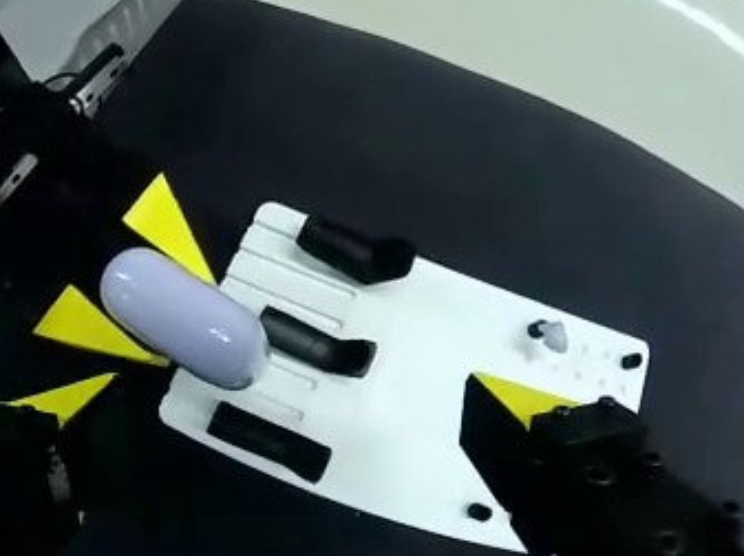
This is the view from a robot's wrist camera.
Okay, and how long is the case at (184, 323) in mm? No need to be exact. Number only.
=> 50
